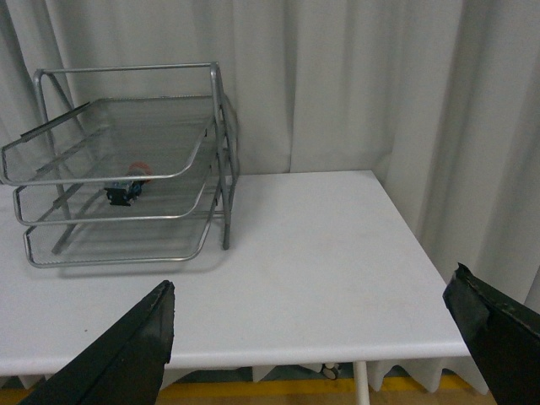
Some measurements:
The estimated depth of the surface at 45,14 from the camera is 56.6 cm.
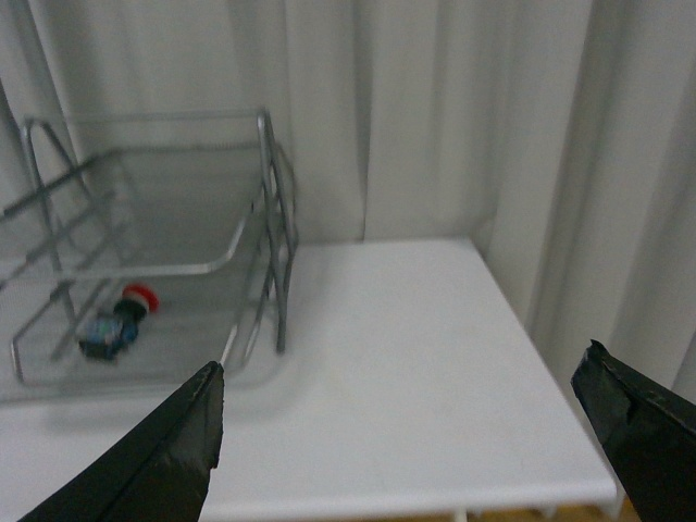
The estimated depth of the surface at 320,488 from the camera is 38.5 cm.
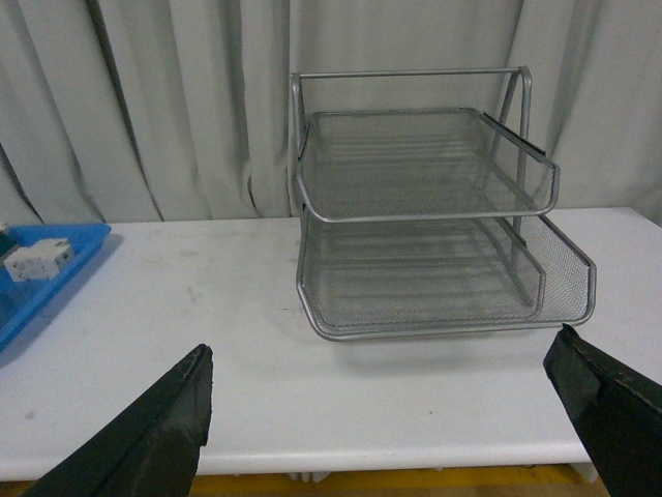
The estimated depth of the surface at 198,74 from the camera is 58.4 cm.
